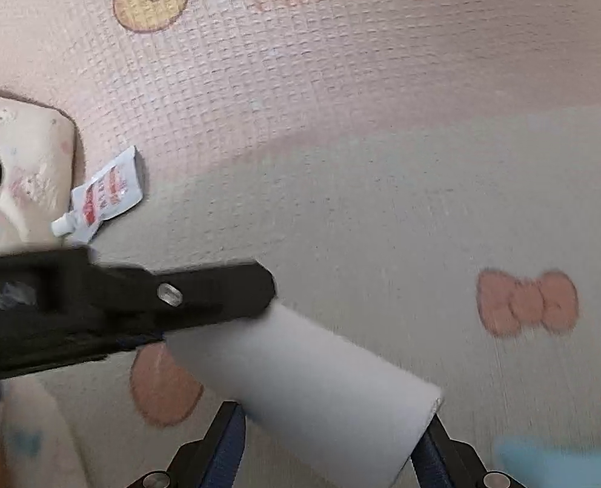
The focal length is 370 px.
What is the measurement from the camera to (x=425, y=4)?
0.236m

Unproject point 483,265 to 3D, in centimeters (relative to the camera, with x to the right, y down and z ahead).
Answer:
(9.8, 0.9, 18.2)

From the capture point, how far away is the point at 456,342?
16.5 centimetres

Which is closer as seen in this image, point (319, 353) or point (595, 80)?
point (319, 353)

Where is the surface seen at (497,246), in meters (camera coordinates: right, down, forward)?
(0.108, -0.002, 0.185)

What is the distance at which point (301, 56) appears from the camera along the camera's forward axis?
266 millimetres

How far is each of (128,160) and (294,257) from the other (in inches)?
8.03

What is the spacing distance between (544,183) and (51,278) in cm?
25.2

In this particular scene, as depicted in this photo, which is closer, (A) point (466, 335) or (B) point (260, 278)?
(B) point (260, 278)

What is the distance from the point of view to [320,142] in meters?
0.274

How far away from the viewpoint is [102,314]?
0.088 metres

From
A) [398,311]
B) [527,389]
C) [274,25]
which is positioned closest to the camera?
[527,389]

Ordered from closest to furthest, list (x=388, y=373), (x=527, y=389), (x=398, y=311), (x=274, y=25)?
(x=388, y=373) → (x=527, y=389) → (x=398, y=311) → (x=274, y=25)

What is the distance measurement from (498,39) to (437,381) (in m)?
0.261

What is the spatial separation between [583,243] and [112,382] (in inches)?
12.12

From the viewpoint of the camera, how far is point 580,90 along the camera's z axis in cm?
22.0

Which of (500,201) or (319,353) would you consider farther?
(500,201)

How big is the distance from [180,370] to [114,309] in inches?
5.22

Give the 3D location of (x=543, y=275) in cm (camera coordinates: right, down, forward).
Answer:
(12.8, 1.2, 16.8)

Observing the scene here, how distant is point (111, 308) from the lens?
0.289 ft

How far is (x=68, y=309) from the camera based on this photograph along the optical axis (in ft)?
0.273

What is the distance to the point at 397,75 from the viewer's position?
268mm

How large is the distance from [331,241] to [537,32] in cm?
24.2
